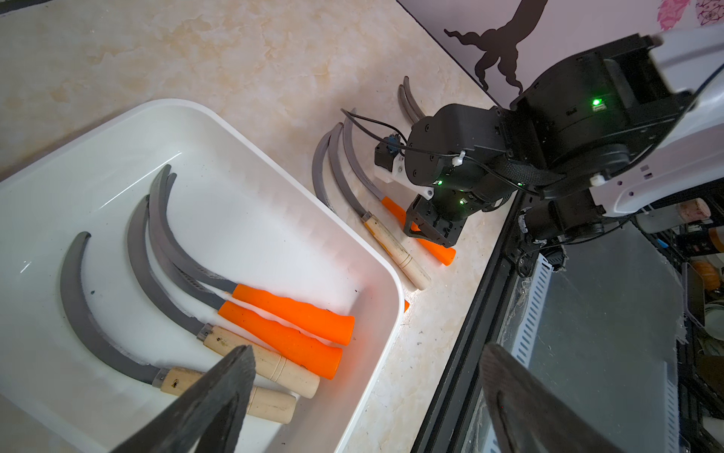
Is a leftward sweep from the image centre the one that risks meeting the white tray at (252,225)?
Yes.

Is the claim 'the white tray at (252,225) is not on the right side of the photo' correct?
Yes.

